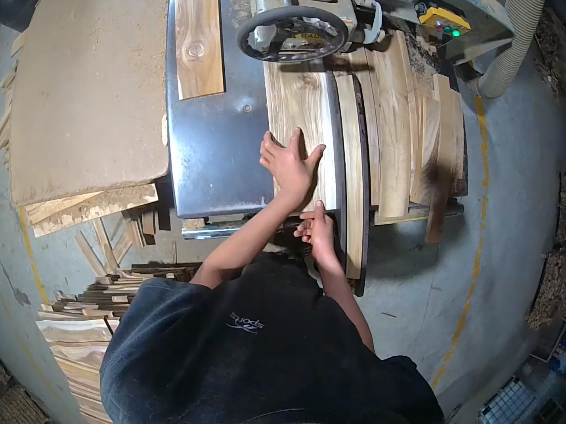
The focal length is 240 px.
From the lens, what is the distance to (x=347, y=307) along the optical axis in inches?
18.41

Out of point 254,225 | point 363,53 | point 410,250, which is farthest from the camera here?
point 410,250

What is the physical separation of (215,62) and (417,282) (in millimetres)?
1917

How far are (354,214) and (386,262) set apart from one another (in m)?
1.173

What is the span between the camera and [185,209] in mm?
580

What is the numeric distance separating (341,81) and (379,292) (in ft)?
4.935

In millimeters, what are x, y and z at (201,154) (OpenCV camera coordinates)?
(-197, -141, 557)

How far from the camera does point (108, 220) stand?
1399mm

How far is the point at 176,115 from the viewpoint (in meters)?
0.531

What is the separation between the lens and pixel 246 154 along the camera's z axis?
0.562m

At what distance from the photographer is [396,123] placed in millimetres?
548

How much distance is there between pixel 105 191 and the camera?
57.2 cm

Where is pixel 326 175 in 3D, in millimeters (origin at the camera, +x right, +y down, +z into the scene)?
(107, -90, 584)

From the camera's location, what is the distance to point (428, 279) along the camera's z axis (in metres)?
1.664

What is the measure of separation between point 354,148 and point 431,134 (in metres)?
0.231

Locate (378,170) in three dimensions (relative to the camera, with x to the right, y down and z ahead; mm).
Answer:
(243, -104, 578)

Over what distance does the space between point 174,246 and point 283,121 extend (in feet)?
3.979

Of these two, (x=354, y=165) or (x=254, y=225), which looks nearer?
(x=254, y=225)

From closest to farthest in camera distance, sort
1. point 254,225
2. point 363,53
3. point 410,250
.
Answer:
1. point 254,225
2. point 363,53
3. point 410,250

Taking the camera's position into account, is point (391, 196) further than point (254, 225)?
Yes

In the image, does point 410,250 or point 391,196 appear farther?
point 410,250

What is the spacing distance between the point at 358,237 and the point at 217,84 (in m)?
0.505

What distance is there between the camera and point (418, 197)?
54.9 centimetres
